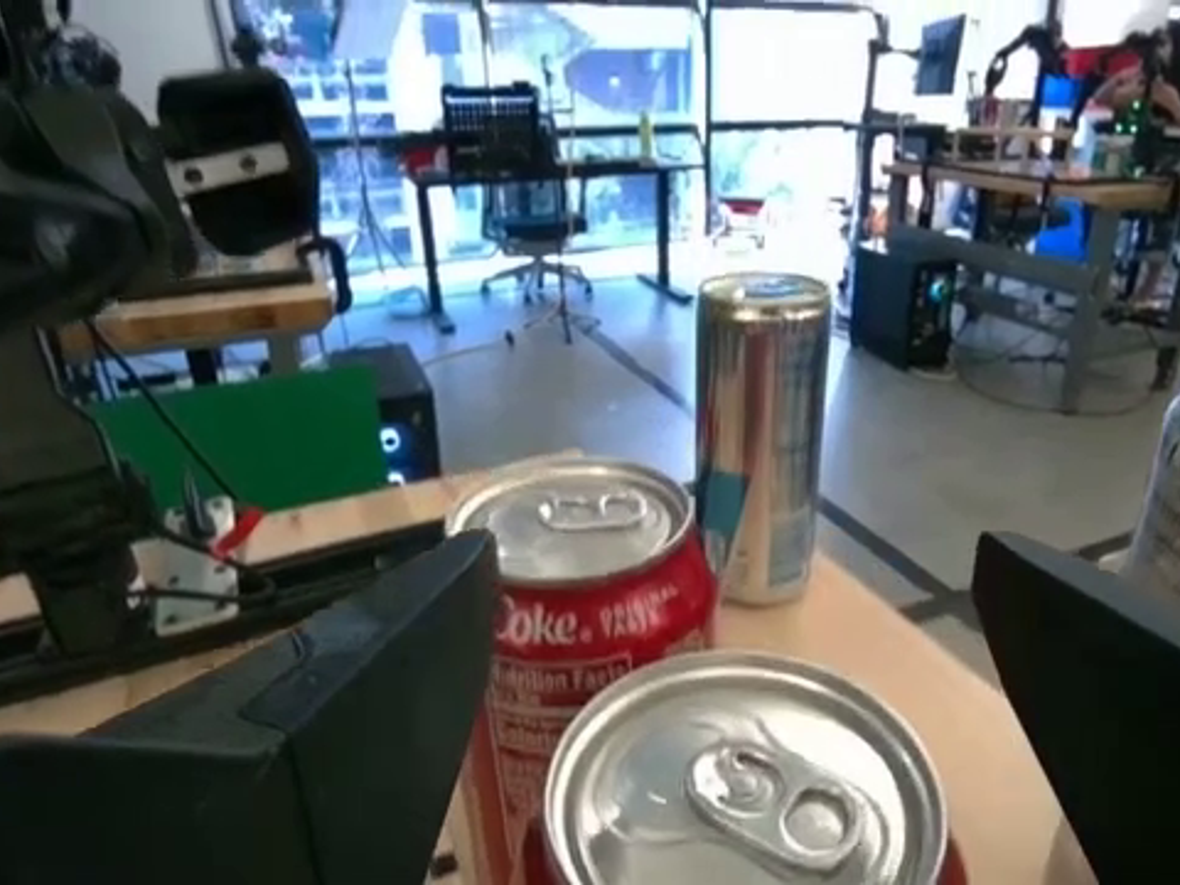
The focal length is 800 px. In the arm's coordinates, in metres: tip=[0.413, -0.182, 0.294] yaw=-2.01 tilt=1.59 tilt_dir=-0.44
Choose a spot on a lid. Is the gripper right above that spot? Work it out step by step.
Lid: at (743, 775)
Going straight down, the gripper lands at: (751, 738)
Error right in the picture: about -0.001 m
Error up in the picture: about -0.006 m
Picture right, in the arm's axes = (cos(yaw), sin(yaw)) = (cos(-2.01), sin(-2.01)) = (-0.425, -0.905)
Picture up, in the arm's axes = (-sin(yaw), cos(yaw)) = (0.905, -0.425)
Move = error right * picture right + error up * picture up = -0.001 * (-0.425, -0.905) + (-0.006) * (0.905, -0.425) = (-0.005, 0.003) m
Target = tip + move = (0.413, -0.182) + (-0.005, 0.003) = (0.408, -0.179) m
Length of the move = sqrt((-0.005)^2 + 0.003^2) = 0.006 m
Lined up (within 0.02 m)? 0.006 < 0.02, so yes
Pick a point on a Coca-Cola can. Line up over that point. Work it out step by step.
Coca-Cola can: at (605, 578)
Going straight down, the gripper lands at: (751, 738)
Error right in the picture: about -0.026 m
Error up in the picture: about 0.043 m
Picture right, in the arm's axes = (cos(yaw), sin(yaw)) = (cos(-2.01), sin(-2.01)) = (-0.425, -0.905)
Picture up, in the arm's axes = (-sin(yaw), cos(yaw)) = (0.905, -0.425)
Move = error right * picture right + error up * picture up = -0.026 * (-0.425, -0.905) + 0.043 * (0.905, -0.425) = (0.050, 0.005) m
Target = tip + move = (0.413, -0.182) + (0.050, 0.005) = (0.463, -0.177) m
Length of the move = sqrt(0.050^2 + 0.005^2) = 0.050 m
Lined up before moving (within 0.02 m)? 0.050 >= 0.02, so no
